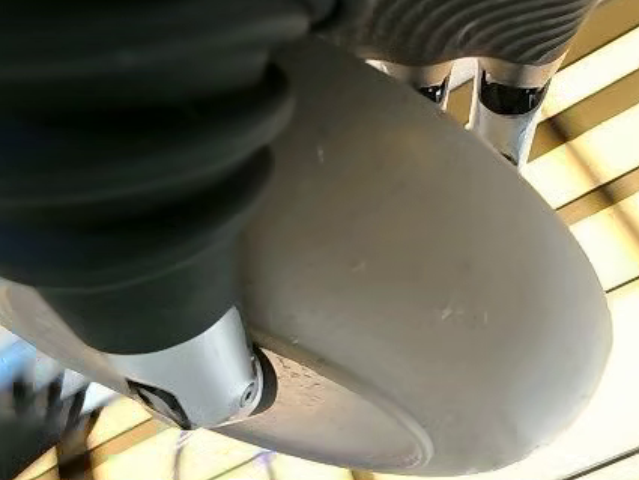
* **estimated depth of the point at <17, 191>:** 0.059 m
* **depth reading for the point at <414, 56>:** 0.101 m
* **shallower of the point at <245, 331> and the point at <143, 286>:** The point at <143, 286>
